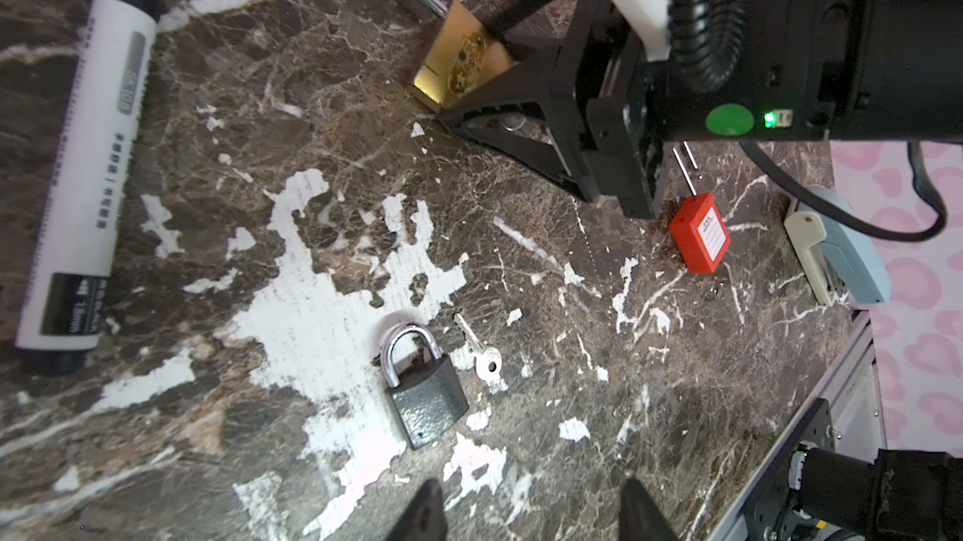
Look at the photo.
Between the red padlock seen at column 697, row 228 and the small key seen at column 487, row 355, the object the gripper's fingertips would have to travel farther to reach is the red padlock.
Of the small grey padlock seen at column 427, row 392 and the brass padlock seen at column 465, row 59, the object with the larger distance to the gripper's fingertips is the brass padlock.
